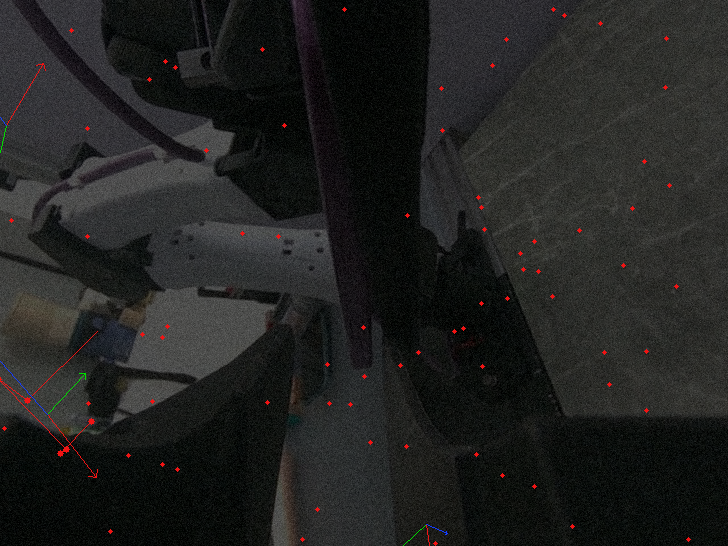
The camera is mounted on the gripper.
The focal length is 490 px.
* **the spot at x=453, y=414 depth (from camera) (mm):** 79
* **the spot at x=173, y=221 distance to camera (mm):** 358
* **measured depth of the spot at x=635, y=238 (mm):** 387
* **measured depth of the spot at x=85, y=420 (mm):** 2357
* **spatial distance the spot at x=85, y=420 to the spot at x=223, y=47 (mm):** 2704
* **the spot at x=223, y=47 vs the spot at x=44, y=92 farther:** spot at x=44, y=92
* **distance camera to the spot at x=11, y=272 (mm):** 2849
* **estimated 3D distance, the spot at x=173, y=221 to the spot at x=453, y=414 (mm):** 324
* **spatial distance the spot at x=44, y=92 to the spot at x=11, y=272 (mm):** 2820
